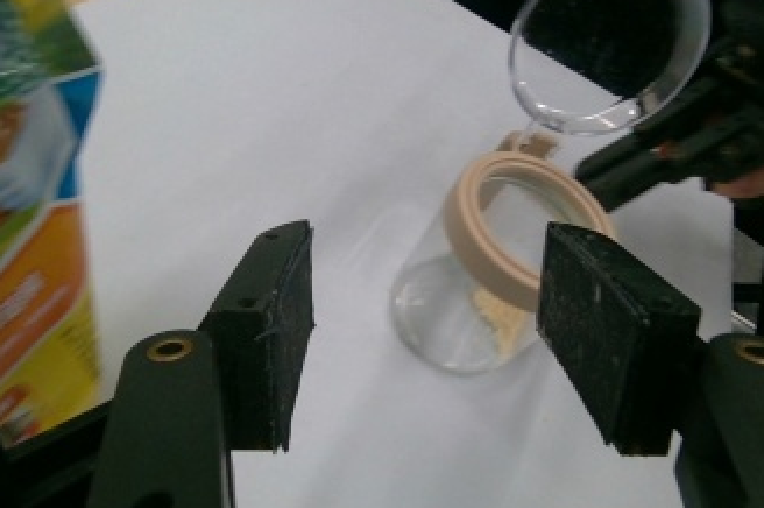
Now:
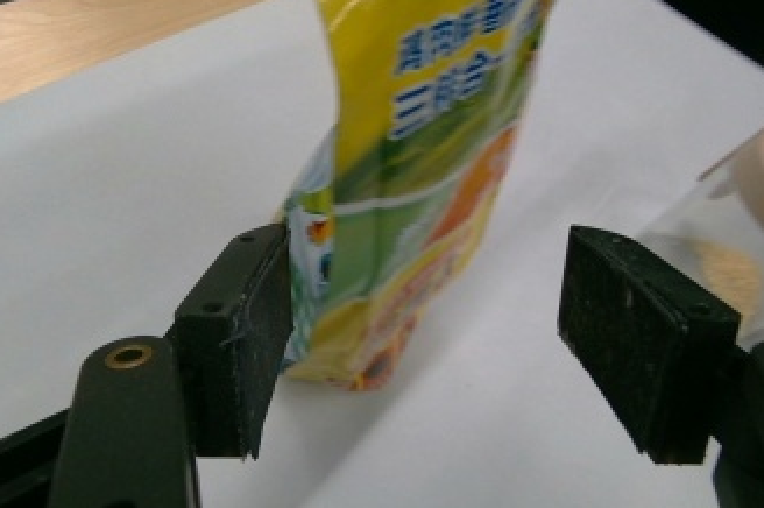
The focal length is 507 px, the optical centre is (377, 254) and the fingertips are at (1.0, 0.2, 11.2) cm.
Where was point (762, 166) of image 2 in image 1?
[461, 206]
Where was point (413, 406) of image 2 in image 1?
out of view
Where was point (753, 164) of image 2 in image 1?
[455, 203]
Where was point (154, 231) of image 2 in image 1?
out of view
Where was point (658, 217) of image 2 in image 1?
[416, 247]
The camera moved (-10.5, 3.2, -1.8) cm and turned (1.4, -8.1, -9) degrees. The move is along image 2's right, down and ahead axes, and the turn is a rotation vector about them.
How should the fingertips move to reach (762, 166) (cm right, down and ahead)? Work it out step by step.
Same point in image 1: (461, 206)
Lens distortion: small
Without the rotation = (461, 206) rotated by (-1.4, 8.1, 9) degrees = (542, 237)
Disparity in x = 542 - 762 = -220 px
Pixels from centre = 542 - 377 = 165 px
Depth = (focal length · move right - pixels from centre · move ahead) / disparity = (507 · (-10.5) - 165 · (-1.8)) / (-220) = (-5323.5 - (-297)) / (-220) = -5026.5 / (-220) = 22.8 cm
Right of the camera ≈ 17.5 cm
Down from the camera ≈ -4.0 cm
Offset = (right, down, depth) - fingertips = (17.5, -4.0, 22.8) - (1.0, 0.2, 11.2) = (16.5, -4.2, 11.6) cm
Is that point where the fingertips would close? no
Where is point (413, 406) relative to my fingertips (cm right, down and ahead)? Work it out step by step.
Same point in image 1: out of view, so can't triangulate
Depth by eye ≈ 21.5 cm
Right of the camera = (x - centre x) · depth / focal length = (413 - 377) · 21.5 / 507 = 1.5 cm
Down from the camera = (y - centre y) · depth / focal length = (406 - 254) · 21.5 / 507 = 6.4 cm
Offset = (right, down, depth) - fingertips = (1.5, 6.4, 21.5) - (1.0, 0.2, 11.2) = (0.5, 6.2, 10.3) cm
Is that point where the fingertips would close? no
